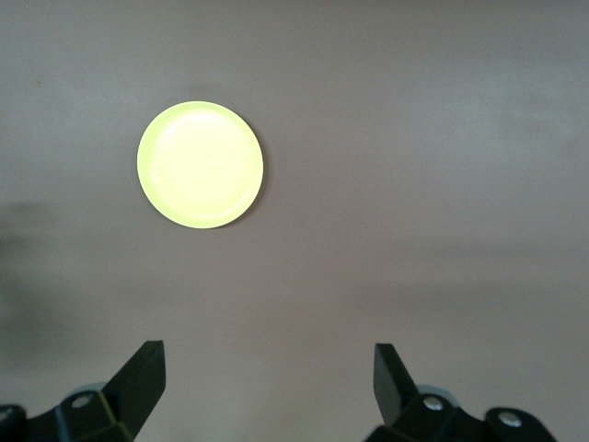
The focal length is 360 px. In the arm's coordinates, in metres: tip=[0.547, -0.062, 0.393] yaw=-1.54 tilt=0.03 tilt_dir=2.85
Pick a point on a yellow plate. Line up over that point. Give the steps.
Yellow plate: pixel (199, 156)
Where the gripper would land: (289, 224)
Error right in the picture ≈ -0.134 m
Error up in the picture ≈ 0.105 m
Picture right, in the arm's axes = (cos(yaw), sin(yaw)) = (cos(-1.54), sin(-1.54)) = (0.031, -1.000)
Picture up, in the arm's axes = (-sin(yaw), cos(yaw)) = (1.000, 0.031)
Move = error right × picture right + error up × picture up = -0.134 × (0.031, -1.000) + 0.105 × (1.000, 0.031) = (0.101, 0.137) m
Goal = tip + move = (0.547, -0.062) + (0.101, 0.137) = (0.648, 0.075) m
Length of the move = √(0.101² + 0.137²) = 0.170 m
Lined up to begin with (within 0.02 m)? 0.170 ≥ 0.02, so no
